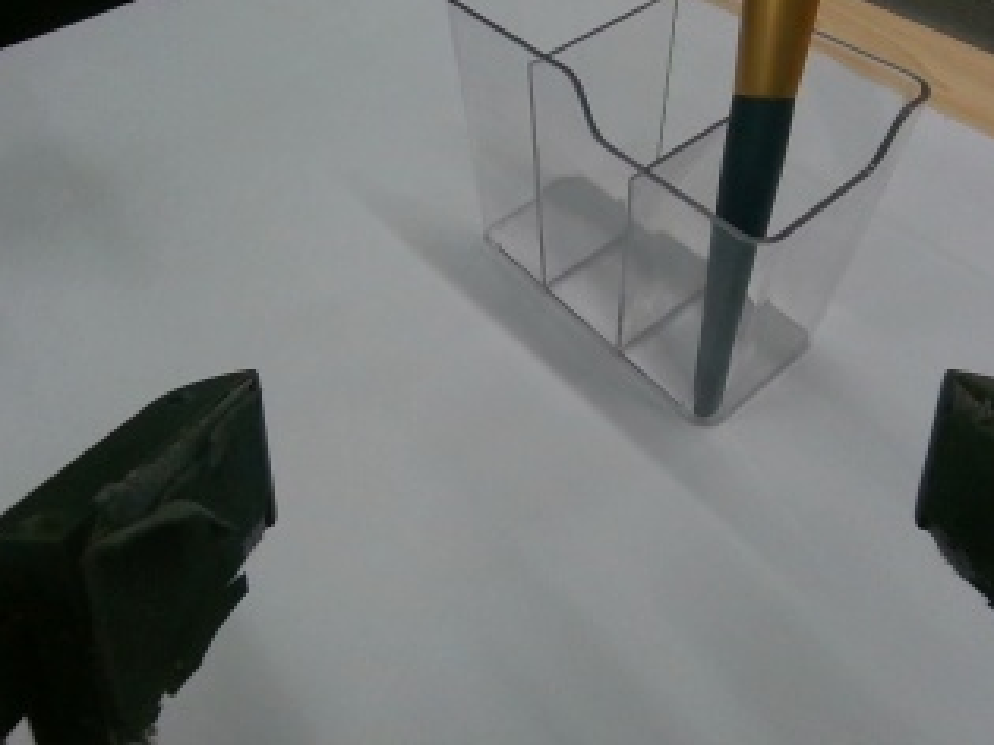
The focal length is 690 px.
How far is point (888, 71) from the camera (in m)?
0.17
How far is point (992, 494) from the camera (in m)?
0.08
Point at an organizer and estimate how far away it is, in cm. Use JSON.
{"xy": [597, 67], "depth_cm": 20.8}
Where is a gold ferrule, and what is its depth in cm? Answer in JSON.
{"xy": [784, 36], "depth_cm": 17.1}
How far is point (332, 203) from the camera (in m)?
0.31
